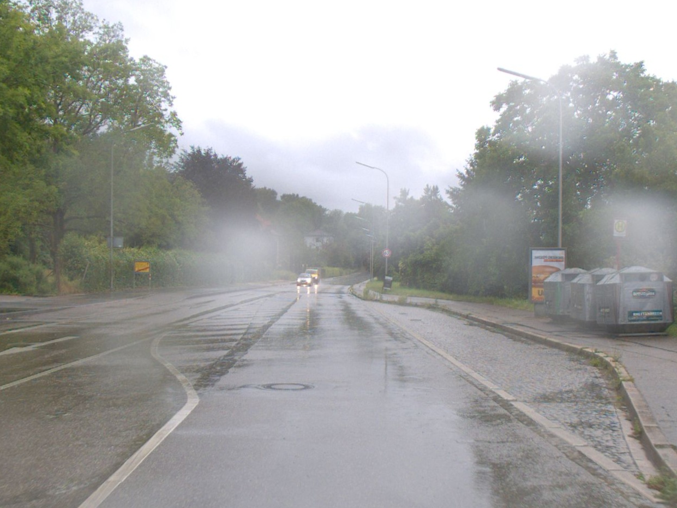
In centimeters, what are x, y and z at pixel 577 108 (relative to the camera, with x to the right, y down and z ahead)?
(1284, -742, 4740)

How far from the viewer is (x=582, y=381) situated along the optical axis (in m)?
13.3

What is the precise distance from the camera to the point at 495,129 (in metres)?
48.1

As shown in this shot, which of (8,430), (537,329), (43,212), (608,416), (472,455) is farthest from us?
(43,212)

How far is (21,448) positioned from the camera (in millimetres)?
7486

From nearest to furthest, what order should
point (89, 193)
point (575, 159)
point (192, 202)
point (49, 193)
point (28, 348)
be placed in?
1. point (28, 348)
2. point (575, 159)
3. point (49, 193)
4. point (89, 193)
5. point (192, 202)

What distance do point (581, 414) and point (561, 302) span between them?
1718cm

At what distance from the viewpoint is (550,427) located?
30.0 feet

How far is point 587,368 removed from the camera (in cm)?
1531

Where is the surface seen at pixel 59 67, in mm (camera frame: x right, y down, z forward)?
(-8326, -5304, 26435)

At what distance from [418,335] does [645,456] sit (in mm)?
14623

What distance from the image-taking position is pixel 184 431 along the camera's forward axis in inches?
330

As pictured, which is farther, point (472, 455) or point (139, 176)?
point (139, 176)

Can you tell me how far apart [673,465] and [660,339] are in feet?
46.6

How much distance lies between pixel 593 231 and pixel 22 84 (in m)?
27.4

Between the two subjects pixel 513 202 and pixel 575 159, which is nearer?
pixel 575 159

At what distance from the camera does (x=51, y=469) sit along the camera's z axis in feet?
22.0

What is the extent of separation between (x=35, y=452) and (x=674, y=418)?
6.22 metres

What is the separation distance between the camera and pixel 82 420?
889cm

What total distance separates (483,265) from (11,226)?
32817 mm

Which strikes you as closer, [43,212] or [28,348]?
[28,348]

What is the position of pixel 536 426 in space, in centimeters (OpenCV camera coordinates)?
(205, 171, 909)

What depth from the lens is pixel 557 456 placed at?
24.8ft
